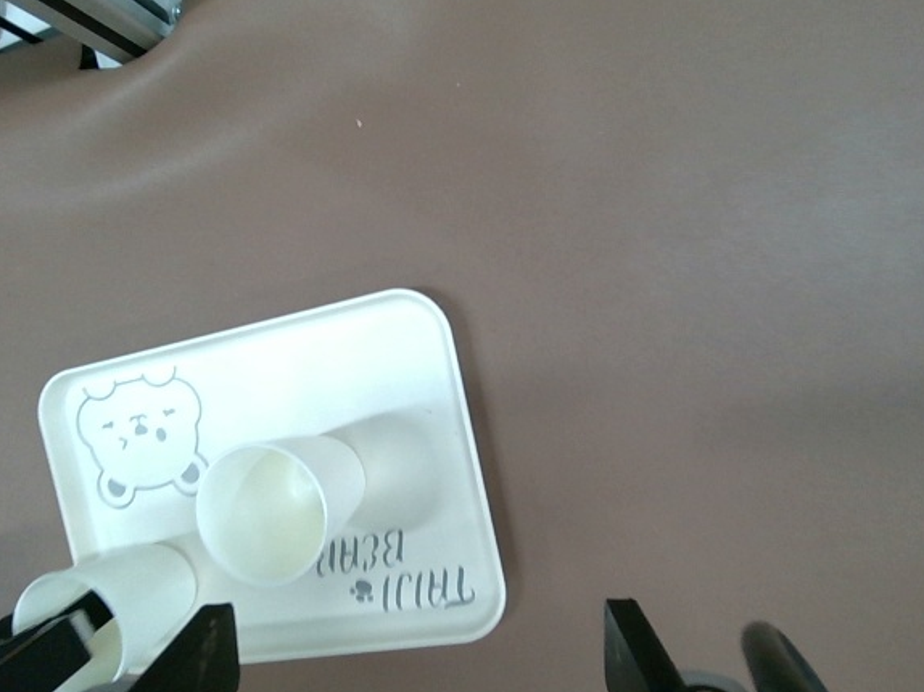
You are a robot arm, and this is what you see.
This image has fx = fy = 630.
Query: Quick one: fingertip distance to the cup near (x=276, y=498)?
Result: approx. 0.263 metres
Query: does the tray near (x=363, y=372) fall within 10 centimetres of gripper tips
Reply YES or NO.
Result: NO
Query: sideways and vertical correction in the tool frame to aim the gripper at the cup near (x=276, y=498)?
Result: left 0.107 metres / down 0.042 metres
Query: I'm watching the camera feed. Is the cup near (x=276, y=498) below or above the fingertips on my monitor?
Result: above
